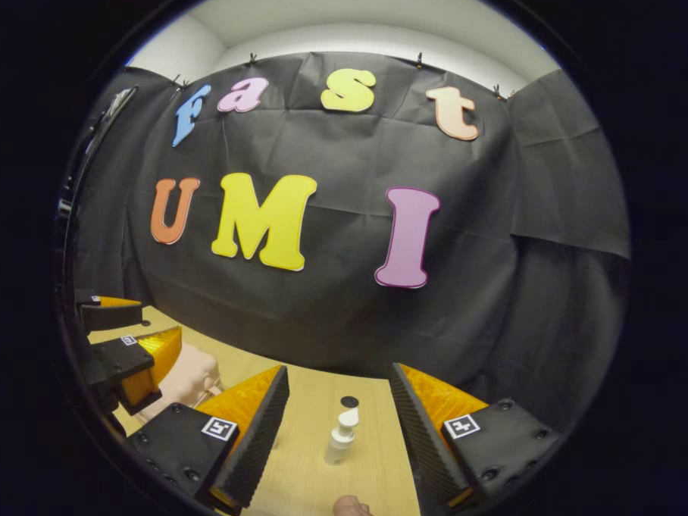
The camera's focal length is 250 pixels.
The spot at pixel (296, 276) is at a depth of 28.4 inches.
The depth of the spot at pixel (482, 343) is 28.5 inches.
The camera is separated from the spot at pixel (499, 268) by 27.7 inches.
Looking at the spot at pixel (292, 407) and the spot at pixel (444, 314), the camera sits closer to the spot at pixel (292, 407).
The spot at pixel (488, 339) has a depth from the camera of 28.5 inches.
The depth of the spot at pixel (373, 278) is 27.8 inches.
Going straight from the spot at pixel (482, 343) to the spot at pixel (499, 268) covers 11.8 inches.
